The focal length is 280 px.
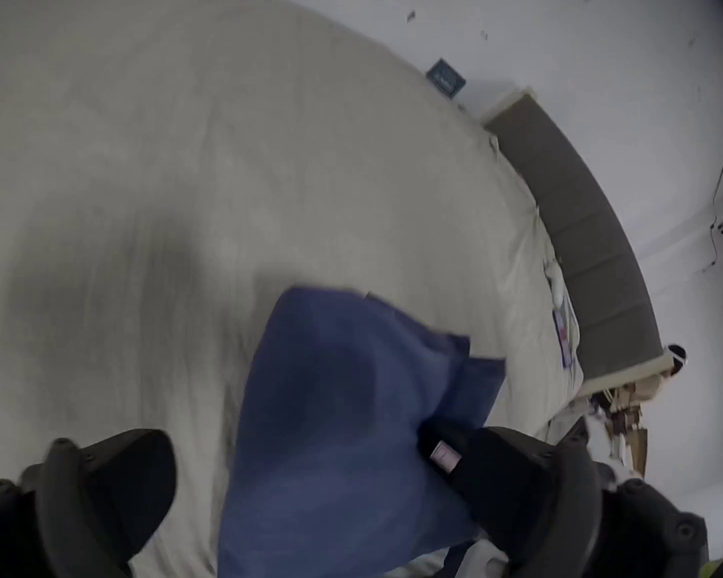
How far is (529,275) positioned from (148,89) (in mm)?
603

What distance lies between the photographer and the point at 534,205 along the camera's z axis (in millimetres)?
766

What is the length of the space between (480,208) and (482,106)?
1.076 metres

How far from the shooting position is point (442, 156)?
38.0 cm

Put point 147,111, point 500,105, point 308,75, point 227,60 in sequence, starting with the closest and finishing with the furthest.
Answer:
point 147,111 → point 227,60 → point 308,75 → point 500,105

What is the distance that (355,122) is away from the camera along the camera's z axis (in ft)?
0.848

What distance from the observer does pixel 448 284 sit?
10.48 inches

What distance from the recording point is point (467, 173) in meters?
0.431

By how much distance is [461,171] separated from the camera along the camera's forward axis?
1.357 feet

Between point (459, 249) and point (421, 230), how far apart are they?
0.230ft

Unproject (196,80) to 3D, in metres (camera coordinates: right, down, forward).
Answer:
(-0.119, -0.163, 0.152)

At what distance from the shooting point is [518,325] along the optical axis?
37.9 cm

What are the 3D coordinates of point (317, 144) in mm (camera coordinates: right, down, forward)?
(-32, -118, 209)

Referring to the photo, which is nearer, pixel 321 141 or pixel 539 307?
pixel 321 141

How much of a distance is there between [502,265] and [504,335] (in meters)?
0.116

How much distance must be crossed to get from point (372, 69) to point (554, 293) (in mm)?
644

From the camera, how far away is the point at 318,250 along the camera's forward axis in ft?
0.571

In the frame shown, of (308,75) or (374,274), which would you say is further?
(308,75)

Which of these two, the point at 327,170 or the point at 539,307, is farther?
the point at 539,307

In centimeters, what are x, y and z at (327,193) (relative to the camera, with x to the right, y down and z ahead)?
(-2.3, -6.9, 19.6)

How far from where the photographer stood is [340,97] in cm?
26.0

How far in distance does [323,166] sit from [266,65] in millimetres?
136

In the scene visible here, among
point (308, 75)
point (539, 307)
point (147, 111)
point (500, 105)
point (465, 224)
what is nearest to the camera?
point (147, 111)
